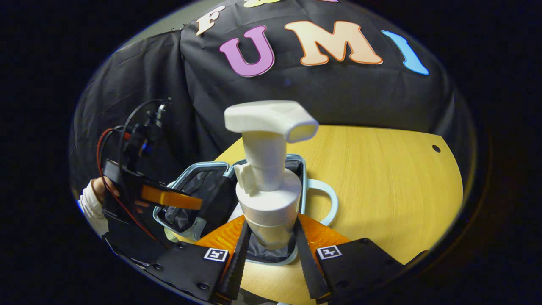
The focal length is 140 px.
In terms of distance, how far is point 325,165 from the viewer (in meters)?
0.410

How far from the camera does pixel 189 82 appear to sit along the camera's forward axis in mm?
649

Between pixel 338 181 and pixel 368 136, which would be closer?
pixel 338 181

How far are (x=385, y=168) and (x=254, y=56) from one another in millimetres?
745

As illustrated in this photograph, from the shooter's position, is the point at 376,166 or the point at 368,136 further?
the point at 368,136

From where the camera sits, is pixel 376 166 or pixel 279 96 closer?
pixel 376 166

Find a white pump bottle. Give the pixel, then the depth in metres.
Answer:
(266,177), 0.083 metres

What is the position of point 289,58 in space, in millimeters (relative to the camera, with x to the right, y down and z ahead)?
(81, -484, 438)

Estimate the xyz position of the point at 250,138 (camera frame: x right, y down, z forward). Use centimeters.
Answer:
(-1.1, -1.1, 6.9)

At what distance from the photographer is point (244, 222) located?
0.122 meters

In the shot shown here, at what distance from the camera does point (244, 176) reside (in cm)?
8.3

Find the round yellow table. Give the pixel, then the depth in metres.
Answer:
(381, 181), 0.281 metres

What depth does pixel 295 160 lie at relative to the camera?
0.372 meters

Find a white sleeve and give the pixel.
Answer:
(91,198)

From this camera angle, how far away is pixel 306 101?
56.3 centimetres

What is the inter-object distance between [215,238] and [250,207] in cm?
5.1

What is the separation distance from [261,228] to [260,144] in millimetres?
84

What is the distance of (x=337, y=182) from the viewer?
0.341 meters

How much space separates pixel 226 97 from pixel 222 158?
1.359 feet

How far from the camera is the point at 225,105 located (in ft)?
2.478

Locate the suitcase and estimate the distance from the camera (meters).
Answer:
(315,196), 0.328 meters
